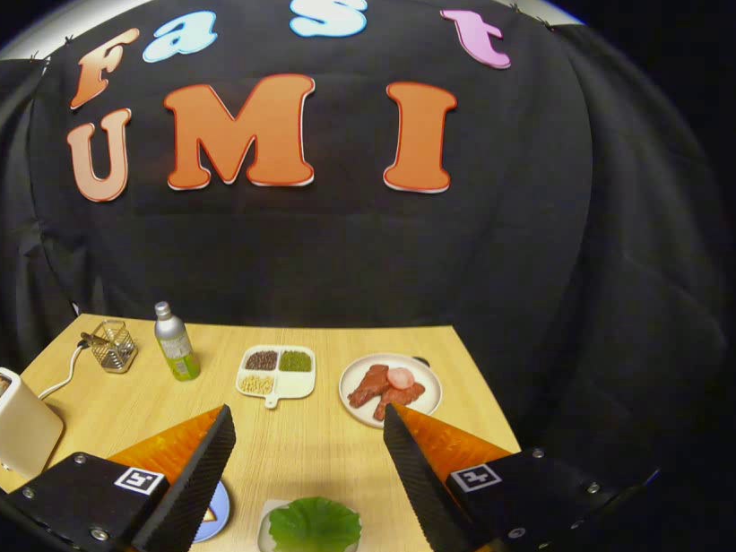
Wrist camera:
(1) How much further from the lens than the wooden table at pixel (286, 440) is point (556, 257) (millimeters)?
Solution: Around 338 millimetres
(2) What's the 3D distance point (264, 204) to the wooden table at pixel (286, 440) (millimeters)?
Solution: Around 572 millimetres
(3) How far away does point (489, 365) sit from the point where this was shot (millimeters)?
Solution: Around 916 millimetres
